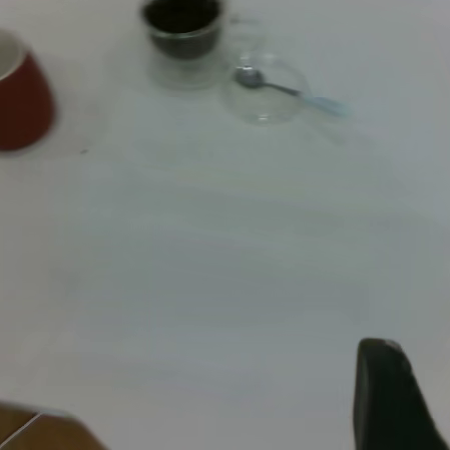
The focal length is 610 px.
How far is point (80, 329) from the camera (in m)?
0.493
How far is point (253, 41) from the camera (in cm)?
65.4
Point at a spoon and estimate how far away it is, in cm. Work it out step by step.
Position in the image: (248, 76)
Edges: (234, 71), (344, 115)
Apparent size = √((344 − 234)² + (115 − 71)²) = 118 px
Real size ≈ 12.3 cm
Distance from the camera = focal length × real size ÷ apparent size = 610 × 12.3 ÷ 118 = 63.6 cm
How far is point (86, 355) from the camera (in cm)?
48.1
